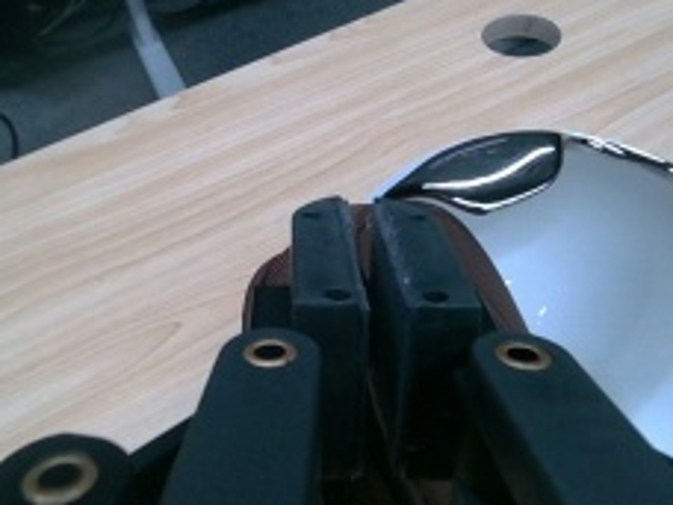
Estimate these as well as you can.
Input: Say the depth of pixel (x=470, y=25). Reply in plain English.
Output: Pixel (x=470, y=25) appears at a camera distance of 0.435 m.
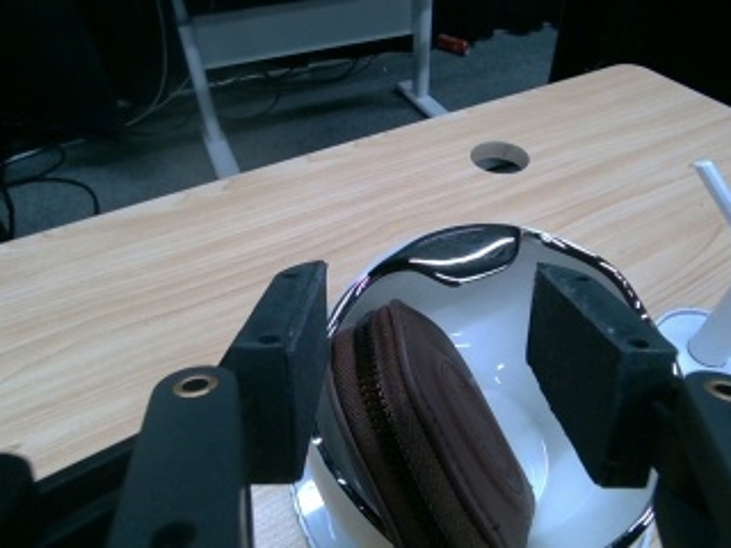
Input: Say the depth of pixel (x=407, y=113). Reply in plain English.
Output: Pixel (x=407, y=113) appears at a camera distance of 1.782 m.
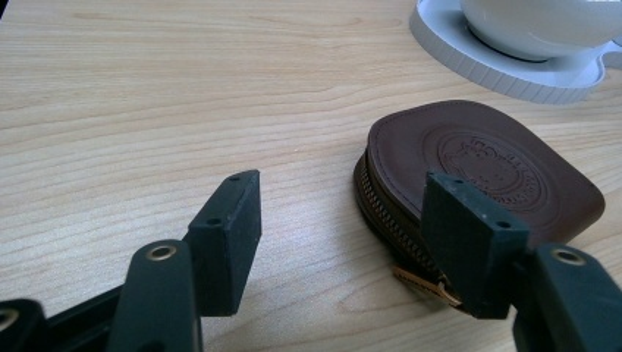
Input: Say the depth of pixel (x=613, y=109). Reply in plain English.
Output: Pixel (x=613, y=109) appears at a camera distance of 0.257 m.
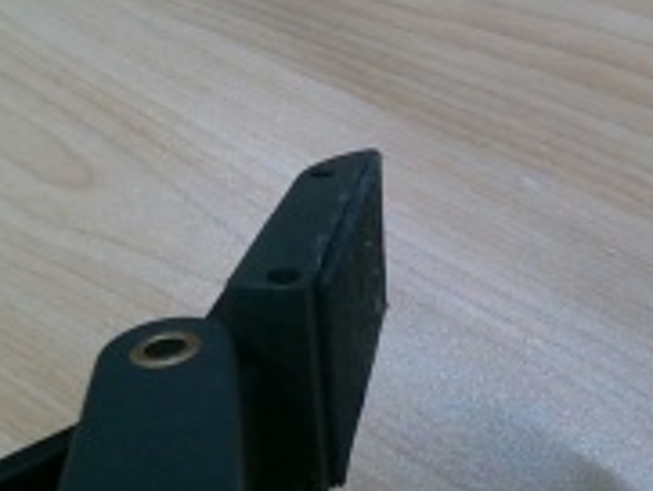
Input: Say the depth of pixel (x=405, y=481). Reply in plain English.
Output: Pixel (x=405, y=481) appears at a camera distance of 0.123 m.
